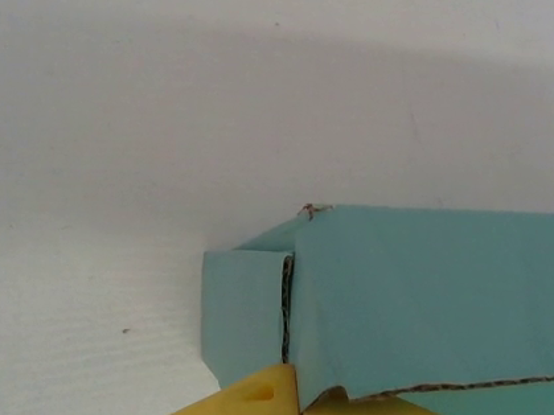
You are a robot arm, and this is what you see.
1. how far to the box near (488, 294) from gripper tips in each direction
Options: left: 3 centimetres, up: 2 centimetres, forward: 0 centimetres | left: 3 centimetres, down: 2 centimetres, forward: 0 centimetres | right: 3 centimetres, down: 2 centimetres, forward: 0 centimetres | right: 3 centimetres, up: 2 centimetres, forward: 0 centimetres
right: 3 centimetres, up: 2 centimetres, forward: 0 centimetres
